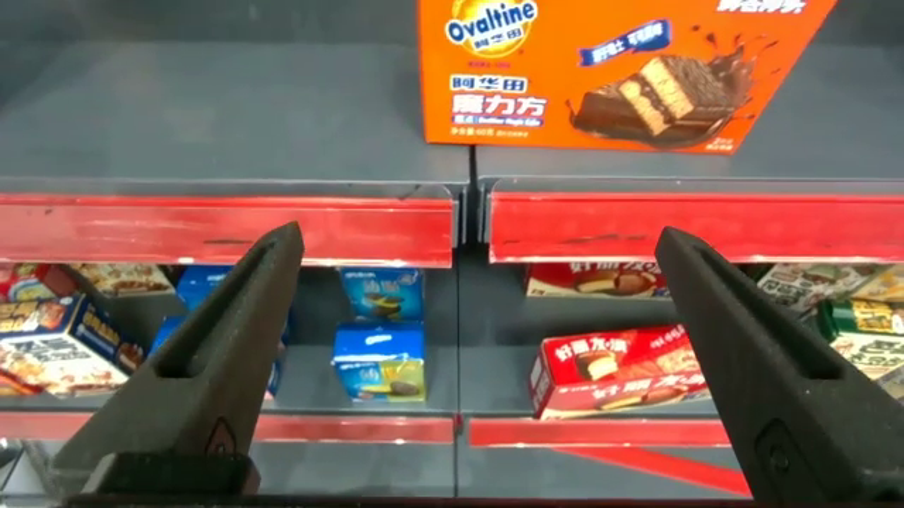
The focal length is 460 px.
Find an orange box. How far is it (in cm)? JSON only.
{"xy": [644, 75], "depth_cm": 23.6}
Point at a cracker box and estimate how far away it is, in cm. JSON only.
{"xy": [608, 371], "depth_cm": 51.3}
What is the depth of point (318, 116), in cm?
29.2
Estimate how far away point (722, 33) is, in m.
0.215
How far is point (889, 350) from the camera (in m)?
0.512
